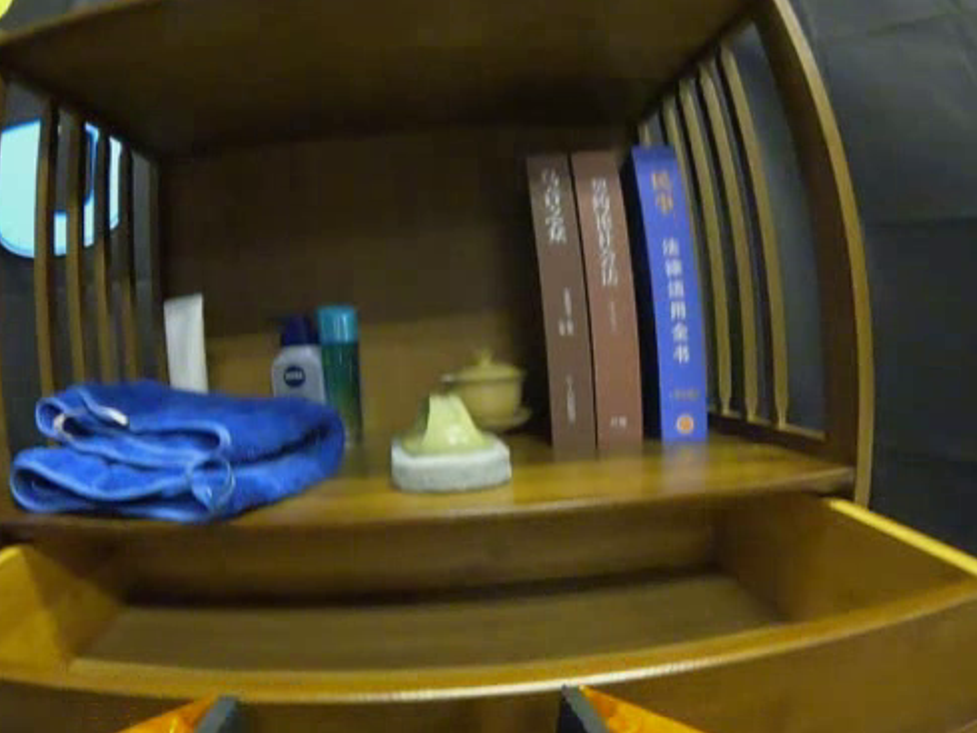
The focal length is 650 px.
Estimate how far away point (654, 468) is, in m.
0.395
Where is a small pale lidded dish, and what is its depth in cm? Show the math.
Location: (450, 448)
Opposite edges: (394, 439), (498, 439)
Apparent span = 498 - 394 = 104 px
Actual span ≈ 6.5 cm
Distance = focal length · actual span / apparent span = 650 · 6.5 / 104 = 40.6 cm
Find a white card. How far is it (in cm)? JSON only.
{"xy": [186, 340], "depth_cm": 60.0}
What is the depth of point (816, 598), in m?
0.315
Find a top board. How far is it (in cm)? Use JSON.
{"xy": [386, 24], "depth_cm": 38.3}
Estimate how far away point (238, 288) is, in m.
0.669
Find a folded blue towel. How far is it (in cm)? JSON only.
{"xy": [176, 448], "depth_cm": 37.4}
